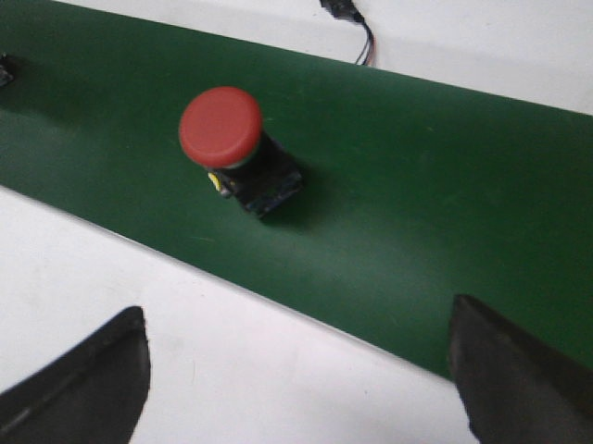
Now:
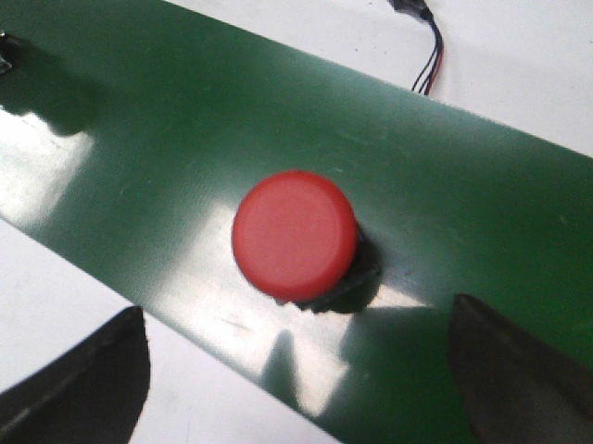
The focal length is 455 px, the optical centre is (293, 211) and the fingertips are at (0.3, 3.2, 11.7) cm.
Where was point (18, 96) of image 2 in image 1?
[20, 100]
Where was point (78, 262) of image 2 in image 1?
[76, 212]
